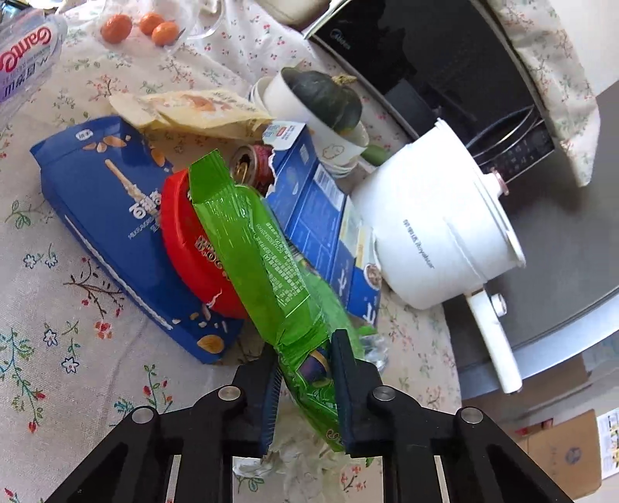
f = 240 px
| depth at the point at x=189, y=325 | 137 millimeters. |
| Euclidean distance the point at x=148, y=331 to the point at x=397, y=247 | 275 millimeters. |
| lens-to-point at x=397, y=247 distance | 320 millimeters. |
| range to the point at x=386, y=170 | 341 millimeters. |
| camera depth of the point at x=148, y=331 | 135 millimeters. |
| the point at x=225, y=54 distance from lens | 381 millimeters. |
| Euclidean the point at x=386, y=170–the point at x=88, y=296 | 344 millimeters. |
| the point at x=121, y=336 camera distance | 122 millimeters. |
